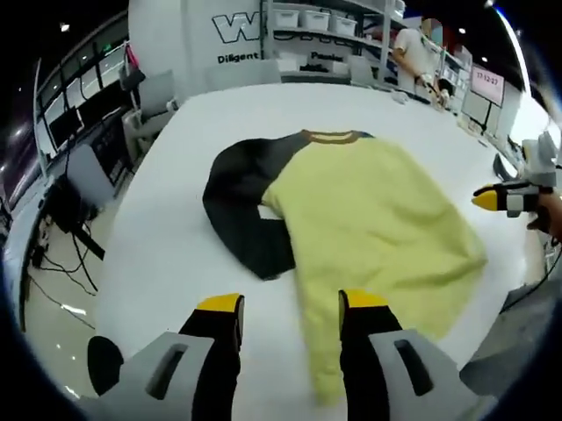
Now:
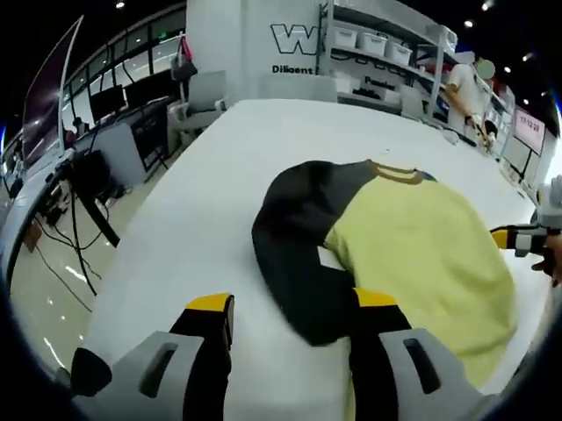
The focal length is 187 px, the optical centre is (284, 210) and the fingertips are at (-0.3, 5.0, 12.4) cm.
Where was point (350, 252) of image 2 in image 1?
[284, 206]
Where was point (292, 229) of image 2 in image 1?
[235, 196]
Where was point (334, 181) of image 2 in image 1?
[270, 153]
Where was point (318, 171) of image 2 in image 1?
[253, 148]
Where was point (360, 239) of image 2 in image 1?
[295, 195]
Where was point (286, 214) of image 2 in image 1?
[229, 186]
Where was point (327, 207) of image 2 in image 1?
[263, 175]
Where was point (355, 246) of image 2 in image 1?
[289, 201]
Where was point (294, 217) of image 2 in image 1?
[235, 186]
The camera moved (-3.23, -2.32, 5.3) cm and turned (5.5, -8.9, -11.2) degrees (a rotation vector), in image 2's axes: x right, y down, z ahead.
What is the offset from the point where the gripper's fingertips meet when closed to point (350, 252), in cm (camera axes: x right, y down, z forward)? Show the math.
In image 1: (284, 206)
Lens distortion: too large to triangulate
Depth by eye ≈ 17.4 cm
Right of the camera ≈ 6.5 cm
Down from the camera ≈ 4.1 cm
Offset = (right, down, depth) − fingertips = (6.5, 4.1, 17.4) − (-0.3, 5.0, 12.4) = (6.8, -0.9, 5.0) cm
If I closed now, would that point be between the fingertips? no
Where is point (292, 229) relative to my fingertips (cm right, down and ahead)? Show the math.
In image 1: (235, 196)
Lens distortion: too large to triangulate
Depth by eye ≈ 18.8 cm
Right of the camera = (x − centre x) × depth / focal length = (292 − 284) × 18.8 / 187 = 0.8 cm
Down from the camera = (y − centre y) × depth / focal length = (229 − 210) × 18.8 / 187 = 1.9 cm
Offset = (right, down, depth) − fingertips = (0.8, 1.9, 18.8) − (-0.3, 5.0, 12.4) = (1.1, -3.1, 6.4) cm
If I closed now, would that point be between the fingertips? no
